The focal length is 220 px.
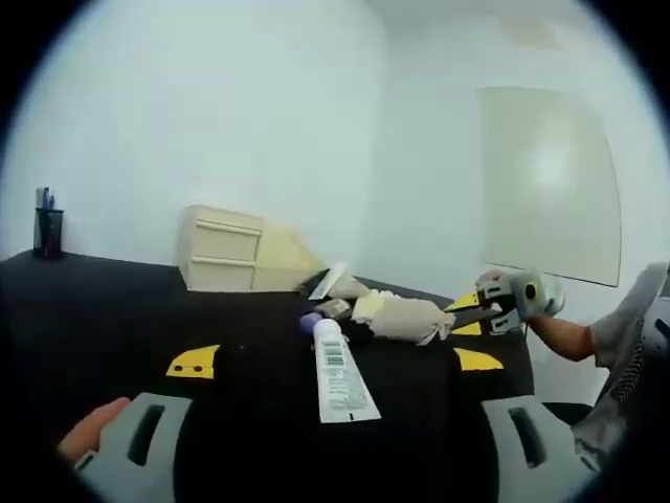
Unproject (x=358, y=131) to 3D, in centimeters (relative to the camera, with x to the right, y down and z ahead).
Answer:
(8.3, -53.7, 88.1)

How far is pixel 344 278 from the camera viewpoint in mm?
490

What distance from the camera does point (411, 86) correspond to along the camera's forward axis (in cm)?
82.6

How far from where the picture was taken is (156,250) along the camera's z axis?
0.412 m

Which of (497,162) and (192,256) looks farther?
(497,162)

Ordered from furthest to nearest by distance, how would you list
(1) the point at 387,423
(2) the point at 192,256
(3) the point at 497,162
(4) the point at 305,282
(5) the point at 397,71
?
(5) the point at 397,71
(3) the point at 497,162
(4) the point at 305,282
(2) the point at 192,256
(1) the point at 387,423

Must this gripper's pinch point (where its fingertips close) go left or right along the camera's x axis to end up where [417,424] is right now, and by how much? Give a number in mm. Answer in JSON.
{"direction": "right", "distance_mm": 59}

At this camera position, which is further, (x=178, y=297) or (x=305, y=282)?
(x=305, y=282)

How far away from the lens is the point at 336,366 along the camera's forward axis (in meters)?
0.167

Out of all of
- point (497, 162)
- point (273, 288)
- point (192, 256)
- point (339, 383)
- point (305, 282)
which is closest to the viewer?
point (339, 383)

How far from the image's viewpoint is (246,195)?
587 mm

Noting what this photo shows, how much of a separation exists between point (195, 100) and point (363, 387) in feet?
2.312

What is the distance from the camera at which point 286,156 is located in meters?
0.660

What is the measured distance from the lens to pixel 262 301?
14.47 inches

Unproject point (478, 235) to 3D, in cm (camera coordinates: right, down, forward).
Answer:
(47.7, -6.0, 65.4)

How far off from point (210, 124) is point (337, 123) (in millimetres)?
508

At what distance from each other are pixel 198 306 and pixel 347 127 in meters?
0.857

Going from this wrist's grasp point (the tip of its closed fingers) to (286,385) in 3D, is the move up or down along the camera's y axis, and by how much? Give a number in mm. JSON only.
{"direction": "down", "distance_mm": 56}

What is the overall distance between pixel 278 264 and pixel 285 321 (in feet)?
0.559

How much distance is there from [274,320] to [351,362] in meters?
0.158

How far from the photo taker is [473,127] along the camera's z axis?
651 mm

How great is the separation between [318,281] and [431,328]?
281 mm

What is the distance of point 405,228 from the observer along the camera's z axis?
2.774 feet

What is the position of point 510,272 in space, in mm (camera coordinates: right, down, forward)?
(560, 67, 571)

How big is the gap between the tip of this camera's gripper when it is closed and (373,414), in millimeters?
75

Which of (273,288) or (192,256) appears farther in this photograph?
(273,288)

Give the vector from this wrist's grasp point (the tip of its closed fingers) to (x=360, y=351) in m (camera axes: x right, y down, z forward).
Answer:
(0.027, 0.066, 0.119)
